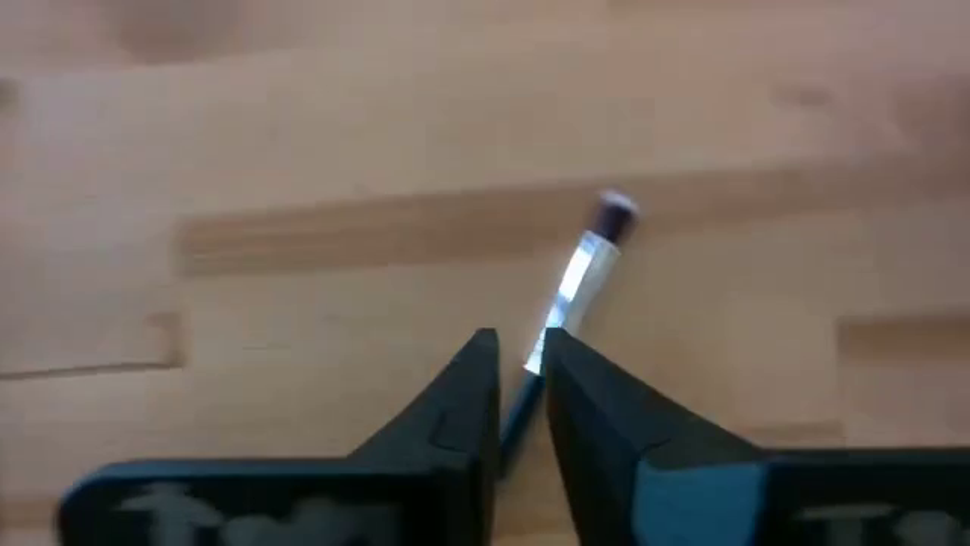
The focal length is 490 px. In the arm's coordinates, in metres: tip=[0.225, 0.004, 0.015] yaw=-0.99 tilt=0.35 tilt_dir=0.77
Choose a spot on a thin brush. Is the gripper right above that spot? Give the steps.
Thin brush: at (584, 281)
Spot straight below the gripper: (527, 333)
Gap right in the image ~ 0.017 m
Gap up in the image ~ 0.014 m
Image right, in the arm's axes = (cos(yaw), sin(yaw)) = (cos(-0.99), sin(-0.99)) = (0.549, -0.836)
Image up, in the arm's axes = (-sin(yaw), cos(yaw)) = (0.836, 0.549)
Move = gap right * image right + gap up * image up = 0.017 * (0.549, -0.836) + 0.014 * (0.836, 0.549) = (0.021, -0.007) m
Goal = tip + move = (0.225, 0.004) + (0.021, -0.007) = (0.246, -0.003) m
Length of the move = sqrt(0.021**2 + (-0.007)**2) = 0.022 m
Lined up (within 0.02 m)? 0.022 >= 0.02, so no
